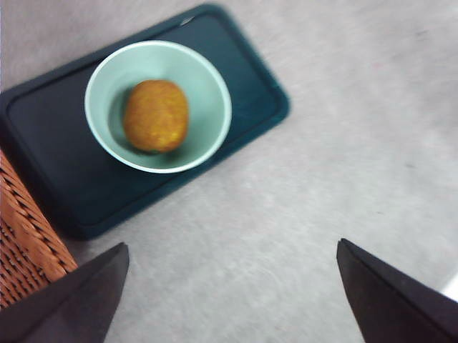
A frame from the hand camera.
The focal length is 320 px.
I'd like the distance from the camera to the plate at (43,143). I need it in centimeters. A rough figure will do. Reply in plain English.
The distance between the lens and the plate at (43,143) is 30 centimeters.
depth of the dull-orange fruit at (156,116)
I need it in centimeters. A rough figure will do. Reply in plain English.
The dull-orange fruit at (156,116) has a depth from the camera of 29 centimeters.
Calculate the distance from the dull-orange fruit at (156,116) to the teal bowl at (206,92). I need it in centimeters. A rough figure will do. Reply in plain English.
The direct distance between the dull-orange fruit at (156,116) and the teal bowl at (206,92) works out to 6 centimeters.
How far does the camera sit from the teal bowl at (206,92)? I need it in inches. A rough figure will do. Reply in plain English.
The depth of the teal bowl at (206,92) is 12 inches.
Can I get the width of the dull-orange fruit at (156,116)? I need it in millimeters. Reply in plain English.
The width across the dull-orange fruit at (156,116) works out to 58 millimeters.
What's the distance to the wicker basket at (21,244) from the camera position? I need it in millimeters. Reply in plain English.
The range from the camera to the wicker basket at (21,244) is 271 millimeters.
